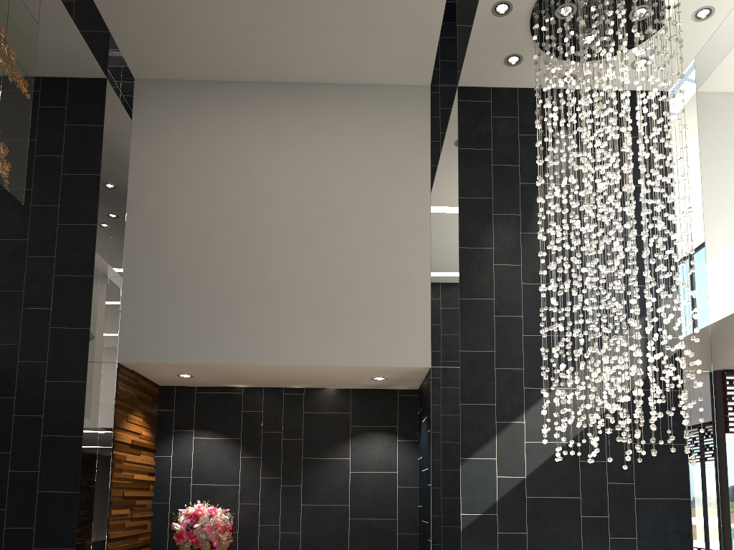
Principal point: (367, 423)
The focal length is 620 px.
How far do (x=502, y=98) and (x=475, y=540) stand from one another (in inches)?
188

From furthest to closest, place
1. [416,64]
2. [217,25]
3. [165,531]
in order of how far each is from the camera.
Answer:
[165,531], [416,64], [217,25]

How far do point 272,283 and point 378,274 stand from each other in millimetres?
1112

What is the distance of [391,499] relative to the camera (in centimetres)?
748

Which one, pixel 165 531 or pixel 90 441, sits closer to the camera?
pixel 90 441

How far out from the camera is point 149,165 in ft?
21.6

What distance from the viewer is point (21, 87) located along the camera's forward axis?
17.3ft

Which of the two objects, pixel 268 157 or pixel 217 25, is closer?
pixel 217 25

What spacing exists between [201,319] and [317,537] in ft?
9.44

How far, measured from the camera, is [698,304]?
651 centimetres

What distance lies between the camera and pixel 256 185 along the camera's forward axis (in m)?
6.57

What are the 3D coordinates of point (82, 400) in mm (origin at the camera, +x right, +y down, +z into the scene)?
(-2877, -230, 6257)

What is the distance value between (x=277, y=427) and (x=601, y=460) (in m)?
3.73

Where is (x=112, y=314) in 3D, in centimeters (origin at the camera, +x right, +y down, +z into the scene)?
(-263, -113, 637)

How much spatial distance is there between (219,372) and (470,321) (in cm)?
274

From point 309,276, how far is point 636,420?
3486mm

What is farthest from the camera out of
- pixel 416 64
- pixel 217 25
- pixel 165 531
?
pixel 165 531

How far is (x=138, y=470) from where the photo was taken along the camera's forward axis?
688 centimetres

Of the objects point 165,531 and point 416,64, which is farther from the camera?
point 165,531

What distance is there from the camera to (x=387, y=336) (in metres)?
6.40

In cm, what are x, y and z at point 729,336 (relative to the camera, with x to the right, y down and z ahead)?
(360, -86, 614)

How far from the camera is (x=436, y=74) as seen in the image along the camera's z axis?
6.58 meters

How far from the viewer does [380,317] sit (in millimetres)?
6421
